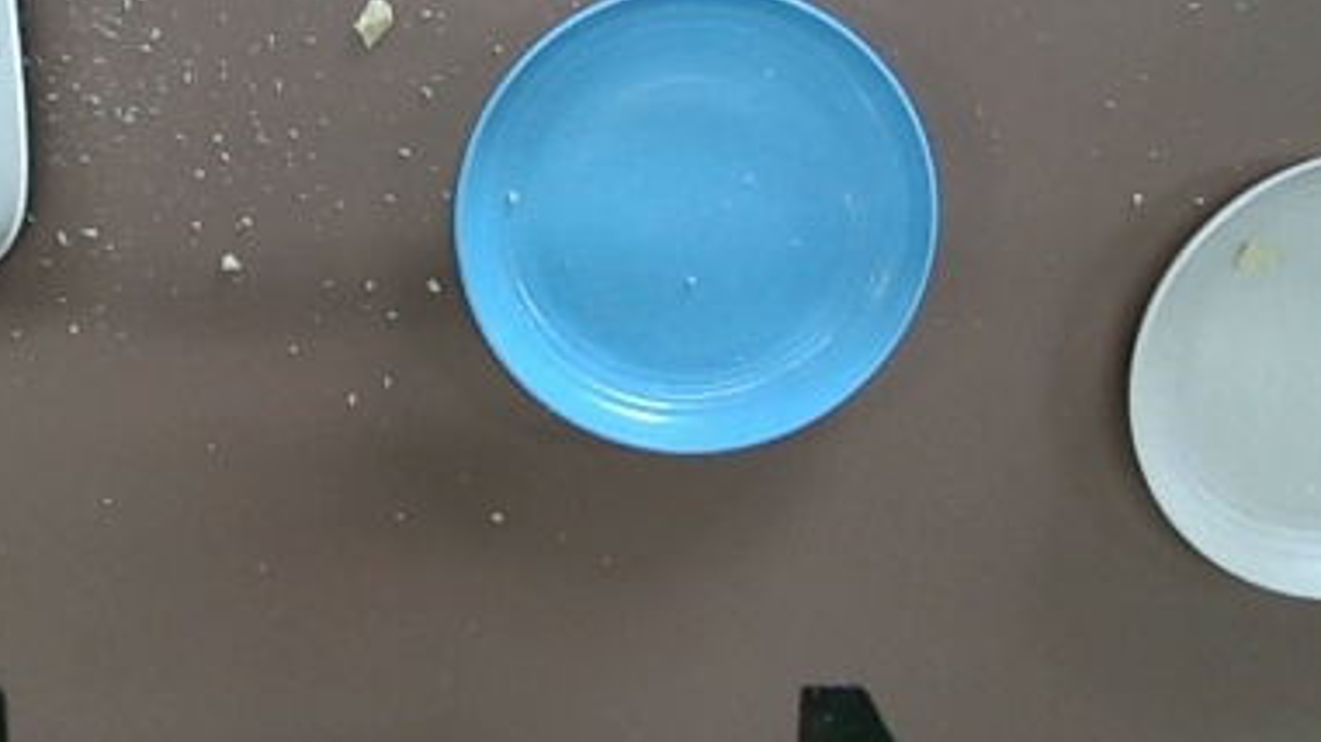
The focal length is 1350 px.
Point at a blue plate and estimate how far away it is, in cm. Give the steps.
Pixel: (695, 220)
Opposite edges: (526, 387), (864, 49)
Size in the image = sqrt((864 - 526)^2 + (387 - 49)^2) = 478 px
True size: about 19.6 cm
Depth = focal length * true size / size in the image = 1350 * 19.6 / 478 = 55.4 cm
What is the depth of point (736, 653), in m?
0.611
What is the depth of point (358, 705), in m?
0.619
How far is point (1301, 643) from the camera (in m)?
0.603
